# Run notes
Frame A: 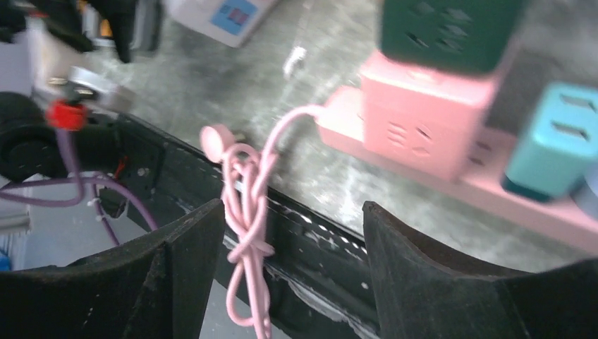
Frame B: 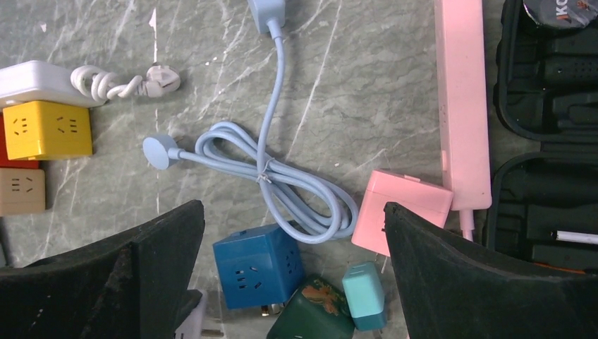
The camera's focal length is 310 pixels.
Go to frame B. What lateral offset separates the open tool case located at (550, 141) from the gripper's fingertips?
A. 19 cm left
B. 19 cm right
B.
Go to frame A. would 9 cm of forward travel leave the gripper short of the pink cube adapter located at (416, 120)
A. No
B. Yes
A.
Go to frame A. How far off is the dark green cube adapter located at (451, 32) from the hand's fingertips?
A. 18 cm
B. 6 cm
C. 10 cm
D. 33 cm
C.
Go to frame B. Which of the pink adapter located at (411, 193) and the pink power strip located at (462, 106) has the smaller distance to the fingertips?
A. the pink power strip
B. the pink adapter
B.
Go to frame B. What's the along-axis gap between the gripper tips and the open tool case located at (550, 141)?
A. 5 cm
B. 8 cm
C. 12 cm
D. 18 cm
B.
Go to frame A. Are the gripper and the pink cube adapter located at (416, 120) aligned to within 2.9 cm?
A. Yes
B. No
B.
